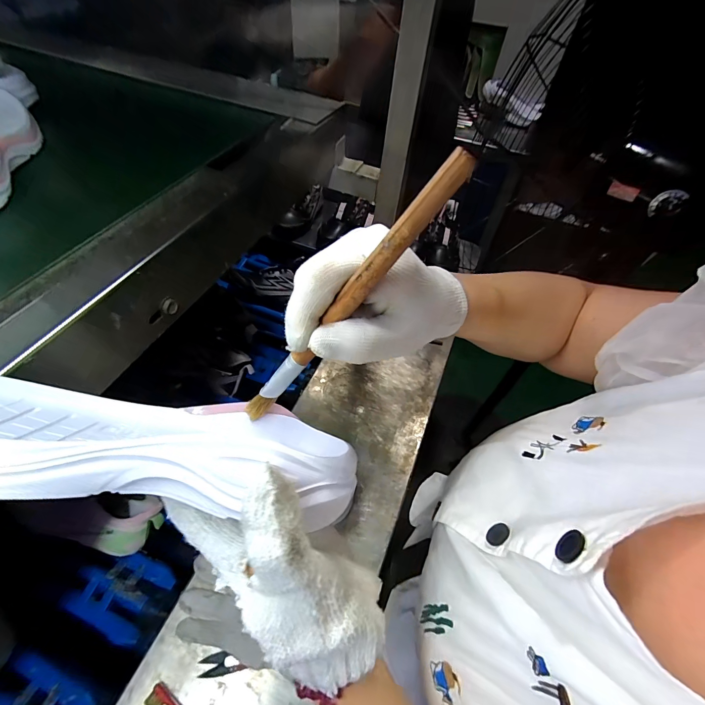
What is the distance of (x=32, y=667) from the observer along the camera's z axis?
1.460 feet

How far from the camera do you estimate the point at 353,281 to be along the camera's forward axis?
161mm

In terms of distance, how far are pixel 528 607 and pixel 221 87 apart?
71.1 centimetres

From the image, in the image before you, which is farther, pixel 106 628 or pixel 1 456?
pixel 106 628

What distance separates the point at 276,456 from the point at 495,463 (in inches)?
7.55

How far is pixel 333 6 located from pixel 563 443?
2297 millimetres

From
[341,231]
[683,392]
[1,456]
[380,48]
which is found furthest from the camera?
[380,48]

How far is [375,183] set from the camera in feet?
1.942

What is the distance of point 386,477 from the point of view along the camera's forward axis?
57.9cm

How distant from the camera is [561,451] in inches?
9.54

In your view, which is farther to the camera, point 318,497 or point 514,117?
point 514,117

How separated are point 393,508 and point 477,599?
347 mm

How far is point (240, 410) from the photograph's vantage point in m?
0.238

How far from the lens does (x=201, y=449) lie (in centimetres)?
16.8

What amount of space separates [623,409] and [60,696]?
68.7 cm

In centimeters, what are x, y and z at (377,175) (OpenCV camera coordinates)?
(4.2, -29.8, 59.2)

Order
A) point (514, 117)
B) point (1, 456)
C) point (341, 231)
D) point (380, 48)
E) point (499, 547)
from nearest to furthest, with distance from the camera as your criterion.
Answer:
point (1, 456)
point (499, 547)
point (341, 231)
point (380, 48)
point (514, 117)

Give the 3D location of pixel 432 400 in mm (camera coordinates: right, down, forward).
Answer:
(153, 92, 674)

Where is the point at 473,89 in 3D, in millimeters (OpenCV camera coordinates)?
(622, -1353, 1806)

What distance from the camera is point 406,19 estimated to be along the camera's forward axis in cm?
41.6

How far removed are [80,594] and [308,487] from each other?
1.816 feet

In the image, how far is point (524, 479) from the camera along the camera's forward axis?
0.848ft

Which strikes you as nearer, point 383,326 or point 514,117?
point 383,326
